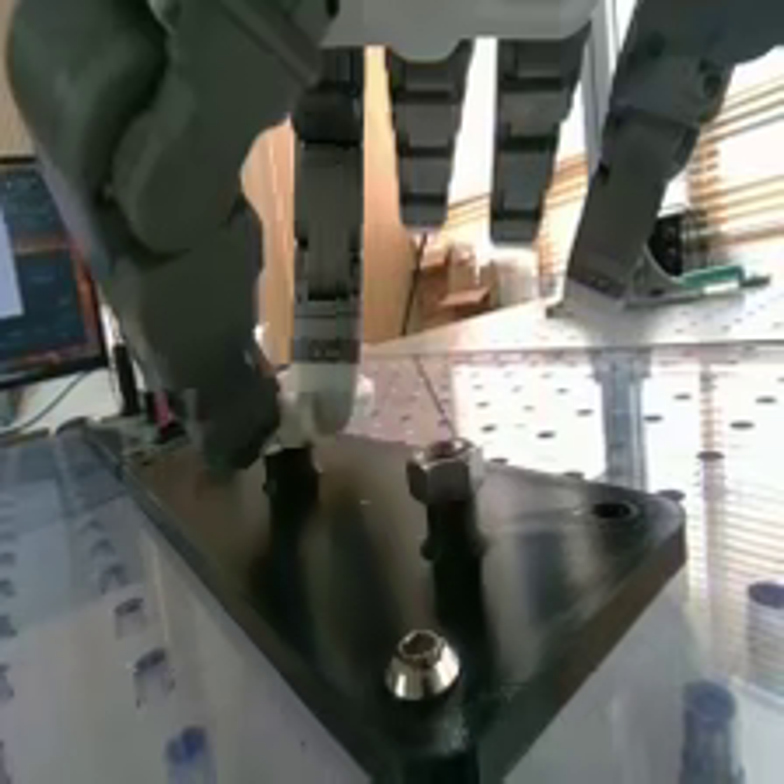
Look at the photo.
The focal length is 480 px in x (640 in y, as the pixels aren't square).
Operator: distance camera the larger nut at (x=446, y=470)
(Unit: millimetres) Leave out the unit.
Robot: 84
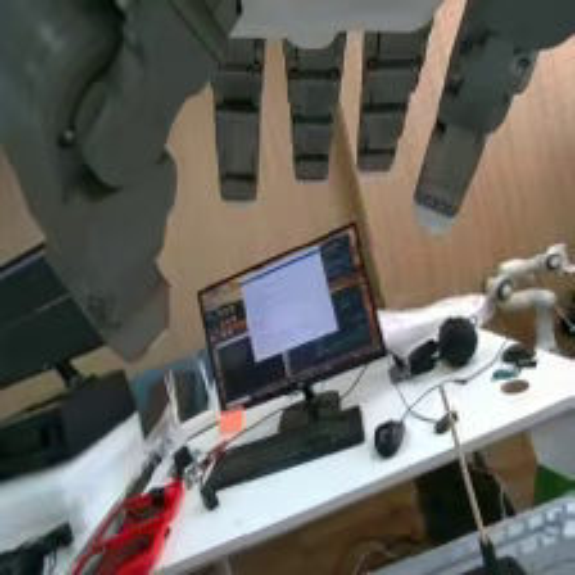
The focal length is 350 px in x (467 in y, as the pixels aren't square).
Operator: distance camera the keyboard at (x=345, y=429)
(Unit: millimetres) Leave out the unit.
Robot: 909
